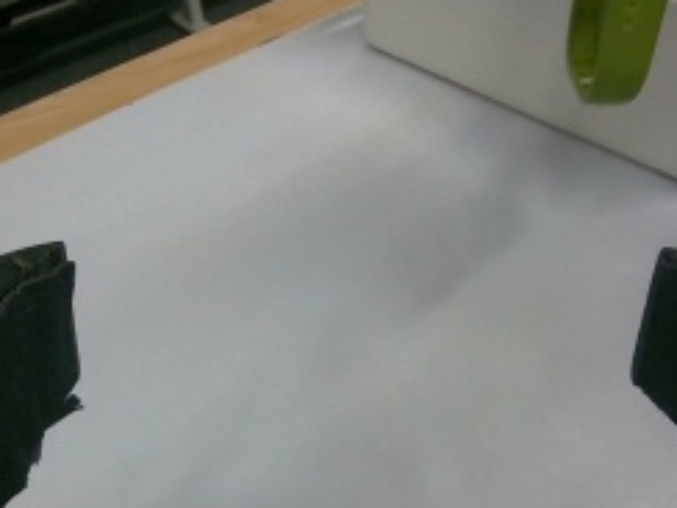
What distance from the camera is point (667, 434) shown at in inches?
9.46

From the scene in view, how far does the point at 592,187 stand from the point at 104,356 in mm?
270

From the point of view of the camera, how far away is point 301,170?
35.9cm

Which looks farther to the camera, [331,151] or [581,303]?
[331,151]

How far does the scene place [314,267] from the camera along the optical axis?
305 mm

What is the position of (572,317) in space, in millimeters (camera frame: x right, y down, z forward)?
(106, 29, 280)

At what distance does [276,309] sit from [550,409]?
12.6 centimetres

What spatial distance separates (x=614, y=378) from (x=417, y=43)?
0.259 metres

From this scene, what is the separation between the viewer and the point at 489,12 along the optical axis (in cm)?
36.0

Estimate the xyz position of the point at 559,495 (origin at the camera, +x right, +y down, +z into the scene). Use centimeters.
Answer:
(8.0, 8.8, 22.4)

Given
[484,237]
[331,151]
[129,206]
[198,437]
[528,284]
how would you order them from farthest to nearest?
[331,151] > [129,206] > [484,237] > [528,284] > [198,437]

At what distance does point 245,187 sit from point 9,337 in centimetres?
28.4

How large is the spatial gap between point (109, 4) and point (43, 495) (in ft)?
7.031

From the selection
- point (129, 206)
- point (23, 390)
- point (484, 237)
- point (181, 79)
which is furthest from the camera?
point (181, 79)

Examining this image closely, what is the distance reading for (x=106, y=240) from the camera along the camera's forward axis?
32.3 centimetres

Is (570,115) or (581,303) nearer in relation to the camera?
(581,303)

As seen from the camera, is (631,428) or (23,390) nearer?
(23,390)

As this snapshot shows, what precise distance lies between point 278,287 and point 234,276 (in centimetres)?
2.5

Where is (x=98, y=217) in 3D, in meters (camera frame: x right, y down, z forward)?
(-0.137, -0.021, 0.335)

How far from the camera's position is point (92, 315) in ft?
0.939

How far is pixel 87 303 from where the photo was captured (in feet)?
0.957

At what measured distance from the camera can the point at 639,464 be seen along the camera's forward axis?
9.14 inches

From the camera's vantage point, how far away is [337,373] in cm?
26.1
